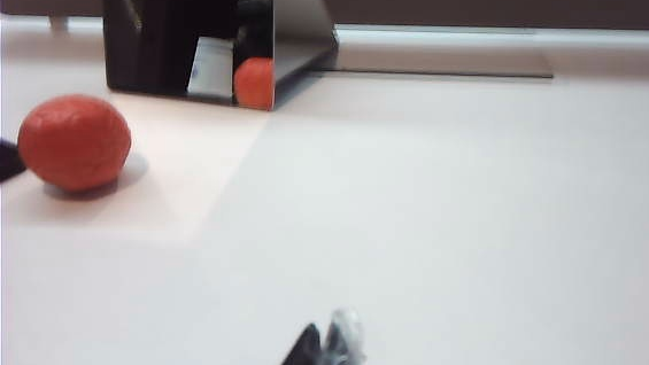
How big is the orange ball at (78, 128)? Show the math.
Real span ≈ 6.9 cm
Endpoints: (56, 185), (91, 96)
Span in pixels = √((91 − 56)² + (185 − 96)²) = 96 px
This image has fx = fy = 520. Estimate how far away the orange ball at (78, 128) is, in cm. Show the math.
Distance from the camera = focal length × real span ÷ span in pixels = 520 × 6.9 ÷ 96 = 37.4 cm
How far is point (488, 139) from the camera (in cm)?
48.6
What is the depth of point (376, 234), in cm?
36.3
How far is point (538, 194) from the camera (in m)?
0.41
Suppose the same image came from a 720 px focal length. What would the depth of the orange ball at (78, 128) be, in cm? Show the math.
Distance from the camera = focal length × real span ÷ span in pixels = 720 × 6.9 ÷ 96 = 51.8 cm
